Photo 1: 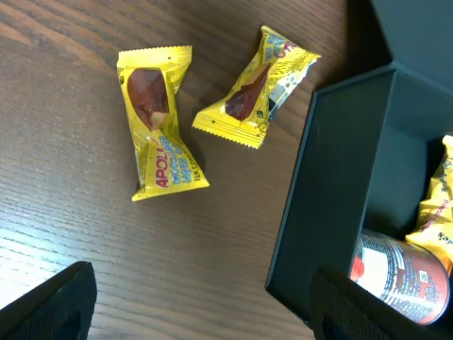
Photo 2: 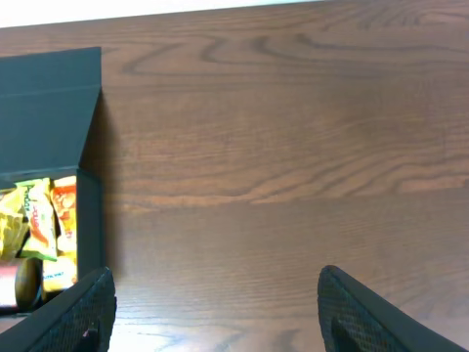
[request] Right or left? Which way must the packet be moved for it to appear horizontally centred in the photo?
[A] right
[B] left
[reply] A
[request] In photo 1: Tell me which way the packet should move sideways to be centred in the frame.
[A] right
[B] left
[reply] A
